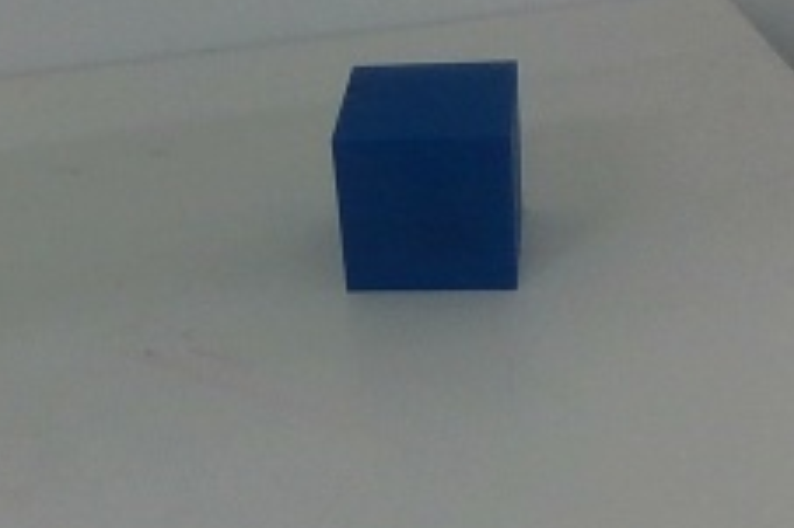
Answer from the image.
Judging by the image, how wide do you think the square-edged blue cube at x=428, y=117 is? -> Roughly 5.0 cm
